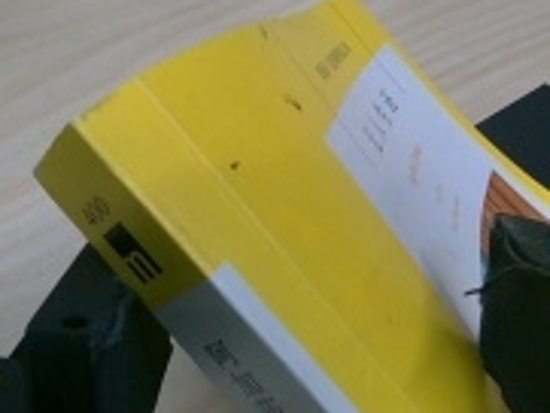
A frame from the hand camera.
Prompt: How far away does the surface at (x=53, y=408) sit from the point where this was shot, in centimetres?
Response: 7.2cm

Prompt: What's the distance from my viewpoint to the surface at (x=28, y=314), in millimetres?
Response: 202mm

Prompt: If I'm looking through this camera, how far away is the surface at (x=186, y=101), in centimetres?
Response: 8.9cm

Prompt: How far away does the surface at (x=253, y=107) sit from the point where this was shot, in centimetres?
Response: 10.0cm

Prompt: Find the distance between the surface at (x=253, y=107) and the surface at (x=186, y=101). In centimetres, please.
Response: 1.4cm

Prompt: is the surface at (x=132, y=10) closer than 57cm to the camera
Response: yes

